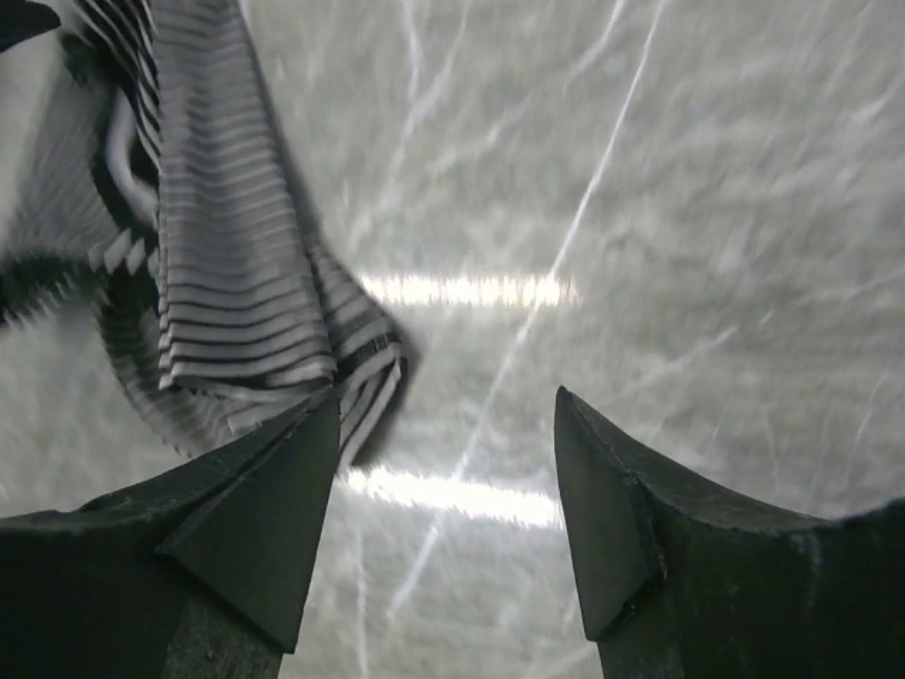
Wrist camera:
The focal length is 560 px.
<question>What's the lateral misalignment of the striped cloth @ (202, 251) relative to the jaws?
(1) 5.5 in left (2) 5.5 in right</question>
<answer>(1) 5.5 in left</answer>
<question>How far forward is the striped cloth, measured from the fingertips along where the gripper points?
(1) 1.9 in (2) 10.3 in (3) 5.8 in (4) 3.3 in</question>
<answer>(3) 5.8 in</answer>
